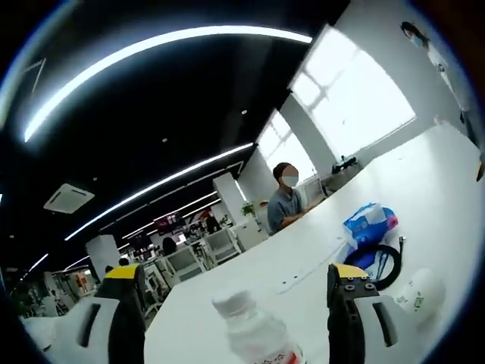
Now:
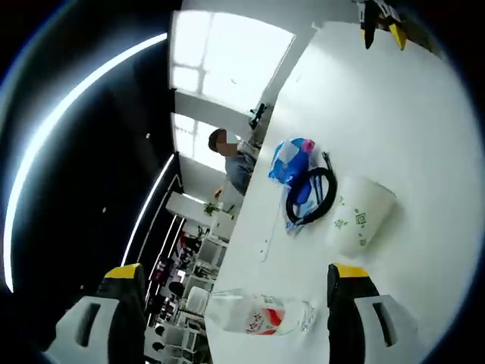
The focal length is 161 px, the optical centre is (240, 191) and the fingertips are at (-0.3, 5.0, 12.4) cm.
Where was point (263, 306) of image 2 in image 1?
[292, 350]
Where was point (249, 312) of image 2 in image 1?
[277, 351]
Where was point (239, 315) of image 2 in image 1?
[260, 350]
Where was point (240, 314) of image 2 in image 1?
[264, 349]
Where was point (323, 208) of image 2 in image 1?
[381, 285]
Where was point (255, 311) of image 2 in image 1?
[284, 351]
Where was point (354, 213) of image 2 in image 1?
[416, 295]
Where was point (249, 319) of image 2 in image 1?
[269, 356]
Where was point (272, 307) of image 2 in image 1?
[296, 353]
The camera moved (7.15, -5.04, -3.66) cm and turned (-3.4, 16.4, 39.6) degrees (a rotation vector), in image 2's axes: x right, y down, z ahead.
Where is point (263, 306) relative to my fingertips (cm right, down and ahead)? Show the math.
Same point in image 1: (292, 350)
Lens distortion: too large to triangulate
Depth ≈ 14.9 cm
Right of the camera ≈ 2.6 cm
Down from the camera ≈ 13.3 cm
Offset = (right, down, depth) − fingertips = (2.6, 13.3, 14.9) − (-0.3, 5.0, 12.4) = (2.9, 8.3, 2.5) cm
If I closed now, would that point be between the fingertips? no
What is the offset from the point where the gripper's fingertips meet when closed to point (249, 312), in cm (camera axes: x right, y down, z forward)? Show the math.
Same point in image 1: (277, 351)
Lens distortion: too large to triangulate
Depth ≈ 14.1 cm
Right of the camera ≈ 1.0 cm
Down from the camera ≈ 13.5 cm
Offset = (right, down, depth) − fingertips = (1.0, 13.5, 14.1) − (-0.3, 5.0, 12.4) = (1.3, 8.5, 1.7) cm
If I closed now, would that point be between the fingertips? no
